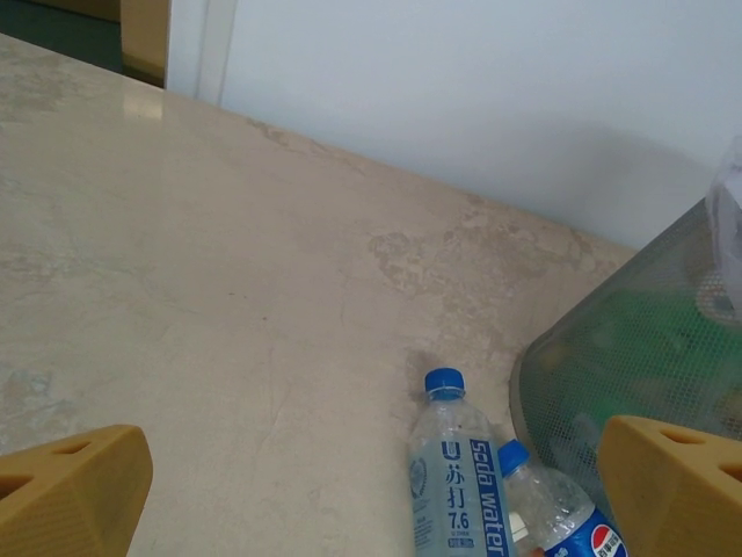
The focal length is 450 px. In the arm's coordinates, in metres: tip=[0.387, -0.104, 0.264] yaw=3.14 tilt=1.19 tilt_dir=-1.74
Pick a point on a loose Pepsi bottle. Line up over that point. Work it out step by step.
Loose Pepsi bottle: pixel (562, 523)
Going straight down, the gripper lands: below the picture
Offset right in the picture ≈ 0.238 m
Offset up in the picture ≈ 0.040 m
Picture right, in the arm's axes = (cos(yaw), sin(yaw)) = (cos(3.14), sin(3.14)) = (-1.000, 0.002)
Picture up, in the arm's axes = (-sin(yaw), cos(yaw)) = (-0.002, -1.000)
Move = offset right × picture right + offset up × picture up = 0.238 × (-1.000, 0.002) + 0.040 × (-0.002, -1.000) = (-0.238, -0.040) m
New position = tip + move = (0.387, -0.104) + (-0.238, -0.040) = (0.149, -0.144) m
Length of the move = √((-0.238)² + (-0.040)²) = 0.241 m
Lined up to begin with (within 0.02 m)? 0.241 ≥ 0.02, so no
